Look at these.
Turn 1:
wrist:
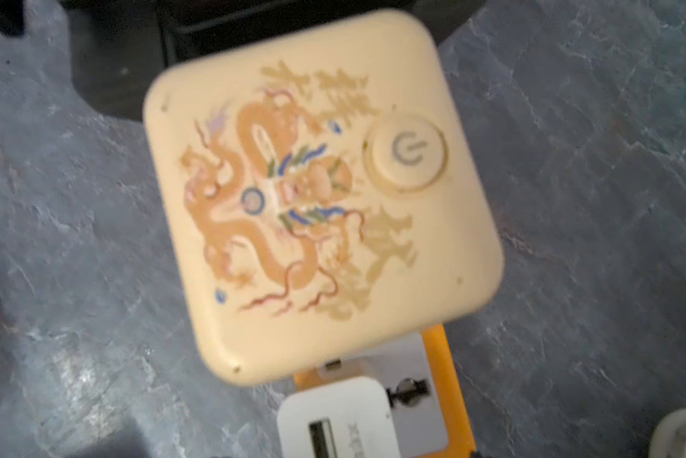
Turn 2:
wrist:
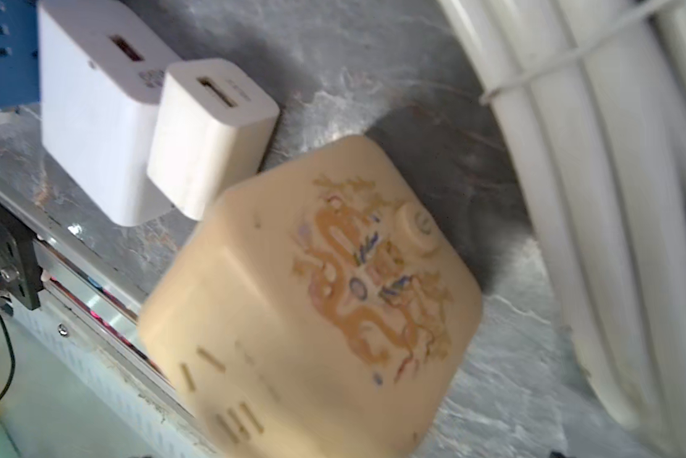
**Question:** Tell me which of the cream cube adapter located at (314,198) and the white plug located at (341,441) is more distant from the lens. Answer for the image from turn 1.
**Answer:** It would be the white plug.

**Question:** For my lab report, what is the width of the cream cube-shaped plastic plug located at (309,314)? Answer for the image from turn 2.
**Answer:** Somewhere near 0.069 meters.

